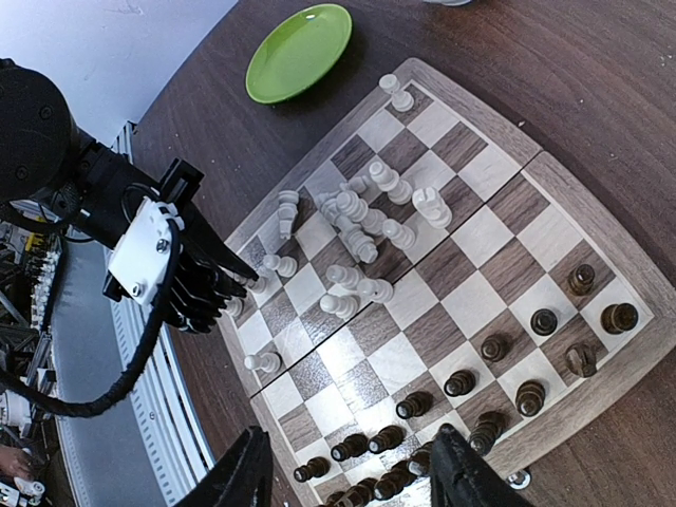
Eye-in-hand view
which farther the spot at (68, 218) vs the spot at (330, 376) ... the spot at (330, 376)
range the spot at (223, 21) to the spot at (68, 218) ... 21.7 inches
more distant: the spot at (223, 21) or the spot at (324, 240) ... the spot at (223, 21)
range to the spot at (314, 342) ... 10.0 inches
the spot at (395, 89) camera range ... 9.4 inches
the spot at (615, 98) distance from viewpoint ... 7.8 inches
